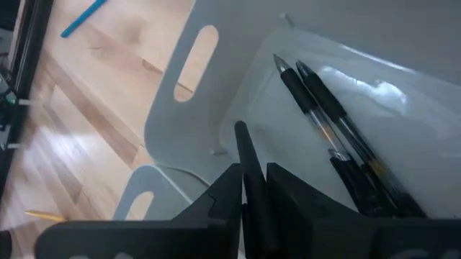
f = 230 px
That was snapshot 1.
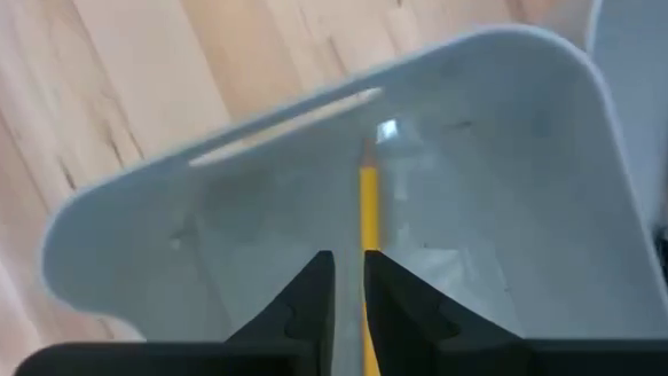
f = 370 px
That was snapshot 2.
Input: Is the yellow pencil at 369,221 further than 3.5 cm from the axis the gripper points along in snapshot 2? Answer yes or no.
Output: no
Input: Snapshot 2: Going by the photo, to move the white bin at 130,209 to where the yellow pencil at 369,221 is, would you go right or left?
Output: right
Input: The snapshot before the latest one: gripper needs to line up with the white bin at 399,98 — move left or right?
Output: right
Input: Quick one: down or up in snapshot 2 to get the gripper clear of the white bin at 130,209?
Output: down
